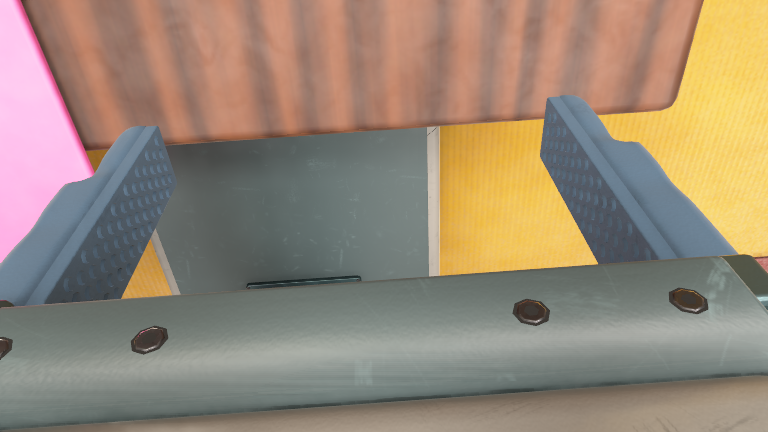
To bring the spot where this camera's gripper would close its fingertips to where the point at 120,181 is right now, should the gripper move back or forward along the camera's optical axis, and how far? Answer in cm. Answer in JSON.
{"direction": "back", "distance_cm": 3.0}

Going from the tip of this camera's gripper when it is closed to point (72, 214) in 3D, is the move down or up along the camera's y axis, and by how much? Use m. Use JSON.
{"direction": "down", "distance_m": 0.022}

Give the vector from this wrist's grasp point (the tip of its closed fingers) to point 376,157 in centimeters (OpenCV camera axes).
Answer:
(-0.2, -5.7, 57.5)

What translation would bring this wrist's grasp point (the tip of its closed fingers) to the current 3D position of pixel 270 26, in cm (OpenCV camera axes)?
(-8.6, -13.6, 29.3)

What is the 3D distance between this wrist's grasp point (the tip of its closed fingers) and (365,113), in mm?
350

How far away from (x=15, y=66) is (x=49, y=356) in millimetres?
487

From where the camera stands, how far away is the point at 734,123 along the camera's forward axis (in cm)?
98.3

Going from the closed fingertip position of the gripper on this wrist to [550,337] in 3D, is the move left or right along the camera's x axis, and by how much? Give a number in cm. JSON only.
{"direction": "right", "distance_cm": 2.9}

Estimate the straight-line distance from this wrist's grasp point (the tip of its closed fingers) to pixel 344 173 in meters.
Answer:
0.591

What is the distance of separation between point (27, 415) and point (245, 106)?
0.457m

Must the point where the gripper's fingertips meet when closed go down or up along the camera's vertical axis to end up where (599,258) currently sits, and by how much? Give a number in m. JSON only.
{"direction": "down", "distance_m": 0.032}

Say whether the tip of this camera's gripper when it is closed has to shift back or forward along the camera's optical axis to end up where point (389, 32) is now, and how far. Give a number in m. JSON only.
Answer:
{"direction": "forward", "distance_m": 0.300}

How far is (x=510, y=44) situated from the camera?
472mm

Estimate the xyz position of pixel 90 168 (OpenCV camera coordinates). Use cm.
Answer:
(-27.8, -4.5, 51.9)

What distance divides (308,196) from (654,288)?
0.711 metres

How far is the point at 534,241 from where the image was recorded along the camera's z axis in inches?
44.30

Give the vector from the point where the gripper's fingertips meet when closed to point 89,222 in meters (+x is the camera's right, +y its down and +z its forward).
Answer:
(-0.055, 0.024, -0.044)

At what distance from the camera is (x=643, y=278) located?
0.076 metres

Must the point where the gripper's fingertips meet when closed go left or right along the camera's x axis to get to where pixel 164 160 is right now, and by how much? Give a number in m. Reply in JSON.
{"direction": "left", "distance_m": 0.055}

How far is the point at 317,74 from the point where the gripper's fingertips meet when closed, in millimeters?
339
